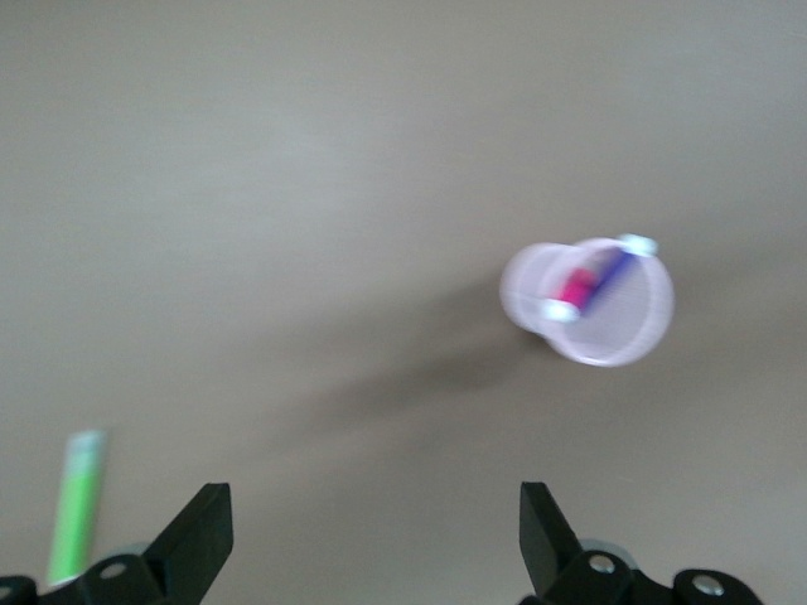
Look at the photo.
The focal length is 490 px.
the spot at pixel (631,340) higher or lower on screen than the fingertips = higher
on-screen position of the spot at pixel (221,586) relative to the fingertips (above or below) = below
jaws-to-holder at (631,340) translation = right 17.2 centimetres; up 2.2 centimetres; forward 19.2 centimetres
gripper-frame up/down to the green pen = down 12.7 centimetres
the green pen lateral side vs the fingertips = left
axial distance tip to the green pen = 23.8 centimetres
